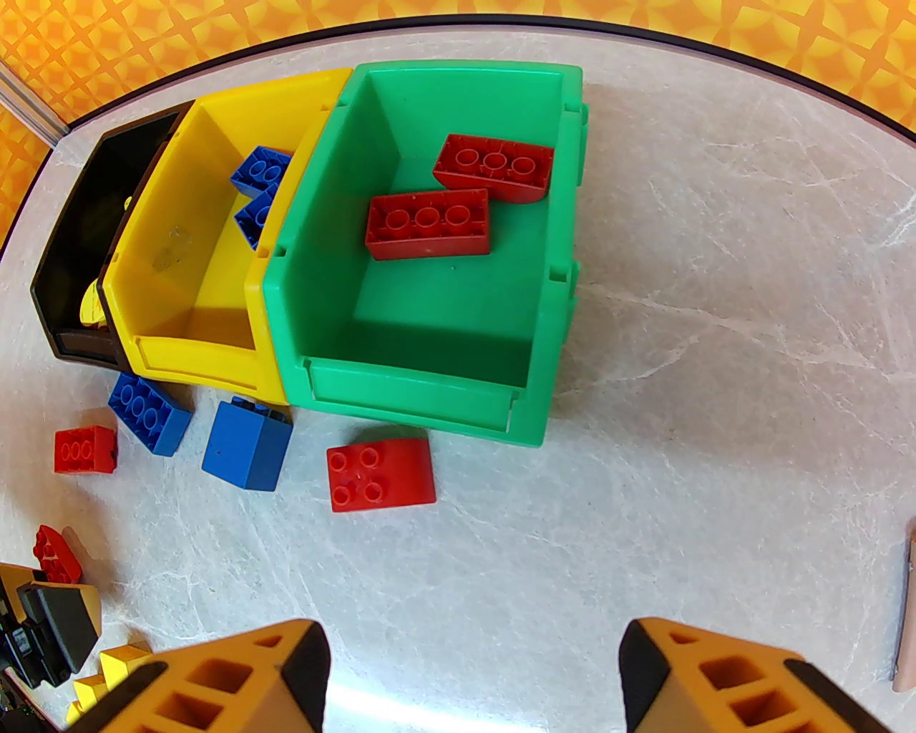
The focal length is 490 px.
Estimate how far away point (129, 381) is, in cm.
25.8
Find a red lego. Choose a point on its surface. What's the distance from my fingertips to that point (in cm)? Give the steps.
Where the fingertips would meet: pixel (471, 630), depth: about 9.0 cm
Red lego: pixel (380, 474), depth: about 22.0 cm
Ahead = object depth - fingertip depth = 22.0 - 9.0 = 13.0 cm
Right of the fingertips: about -4.0 cm
Down from the fingertips: about -1.0 cm
Distance = sqrt(ahead^2 + right^2 + down^2) = sqrt(13.0^2 + (-4.0)^2 + (-1.0)^2) = 13.6 cm
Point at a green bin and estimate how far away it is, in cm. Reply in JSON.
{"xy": [453, 344], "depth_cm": 24.4}
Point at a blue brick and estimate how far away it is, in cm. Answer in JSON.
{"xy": [151, 413], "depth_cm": 24.7}
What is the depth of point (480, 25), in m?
0.33
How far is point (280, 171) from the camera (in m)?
0.26
